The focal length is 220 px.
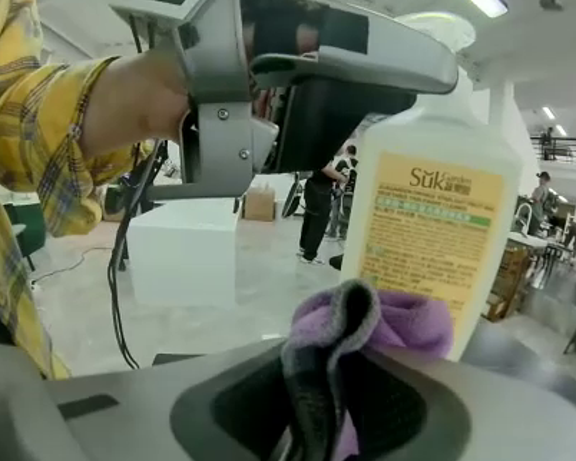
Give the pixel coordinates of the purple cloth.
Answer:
(399,321)

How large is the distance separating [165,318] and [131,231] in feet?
2.018

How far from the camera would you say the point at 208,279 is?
150.4cm

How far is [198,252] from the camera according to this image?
1.448 metres

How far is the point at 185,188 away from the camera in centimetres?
11.5

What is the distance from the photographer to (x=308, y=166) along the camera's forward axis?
156 millimetres

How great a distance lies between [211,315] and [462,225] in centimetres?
156.2

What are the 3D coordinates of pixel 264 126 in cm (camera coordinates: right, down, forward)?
(-1.3, -5.5, 10.9)

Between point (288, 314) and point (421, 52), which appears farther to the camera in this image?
point (288, 314)

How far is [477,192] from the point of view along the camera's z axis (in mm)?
85

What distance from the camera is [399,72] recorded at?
0.082 metres

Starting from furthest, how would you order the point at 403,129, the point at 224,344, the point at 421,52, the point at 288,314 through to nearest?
the point at 288,314 → the point at 224,344 → the point at 403,129 → the point at 421,52

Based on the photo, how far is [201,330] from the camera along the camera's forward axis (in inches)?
49.74

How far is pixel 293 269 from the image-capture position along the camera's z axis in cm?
219.9

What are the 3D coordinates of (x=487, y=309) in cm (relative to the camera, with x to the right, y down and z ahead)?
(167.2, 68.9, 130.4)

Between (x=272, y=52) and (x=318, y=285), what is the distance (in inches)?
77.38

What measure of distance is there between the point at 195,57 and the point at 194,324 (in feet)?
4.945

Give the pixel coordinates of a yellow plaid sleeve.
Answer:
(5,138)

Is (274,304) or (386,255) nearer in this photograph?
(386,255)
